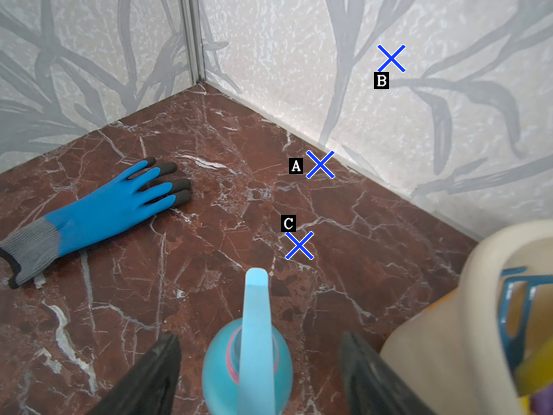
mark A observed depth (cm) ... 45.8
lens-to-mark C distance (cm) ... 35.0
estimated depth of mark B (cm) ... 36.9
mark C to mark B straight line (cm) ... 29.7
